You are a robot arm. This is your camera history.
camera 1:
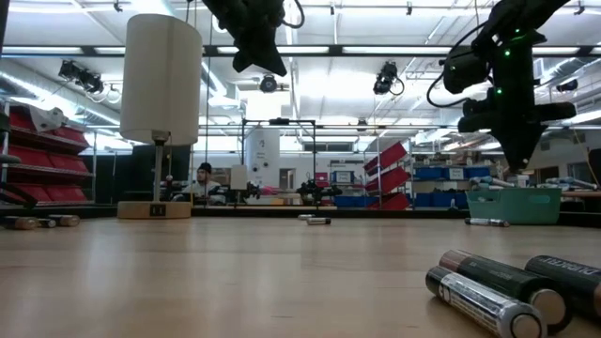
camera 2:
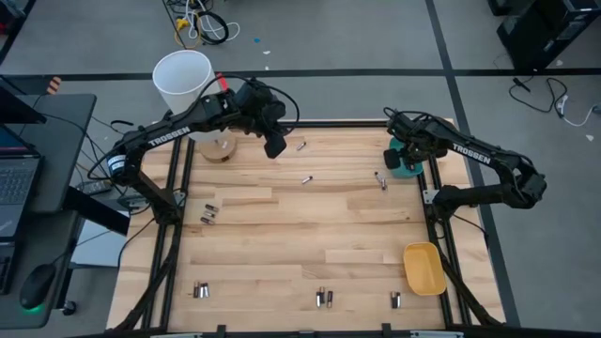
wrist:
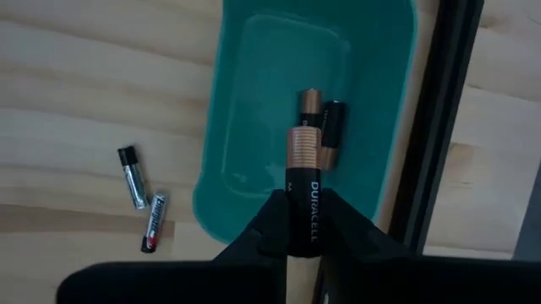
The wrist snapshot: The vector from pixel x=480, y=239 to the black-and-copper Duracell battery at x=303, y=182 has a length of 24.2 cm.
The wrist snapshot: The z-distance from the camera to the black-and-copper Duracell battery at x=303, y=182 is 9.9 cm.
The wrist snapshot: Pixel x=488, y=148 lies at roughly 23.6 cm from the camera.
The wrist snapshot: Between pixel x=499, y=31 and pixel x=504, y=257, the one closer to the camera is pixel x=499, y=31.
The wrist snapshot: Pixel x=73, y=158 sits 18.4 cm from the camera.
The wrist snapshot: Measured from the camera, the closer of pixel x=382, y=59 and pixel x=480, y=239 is pixel x=382, y=59.
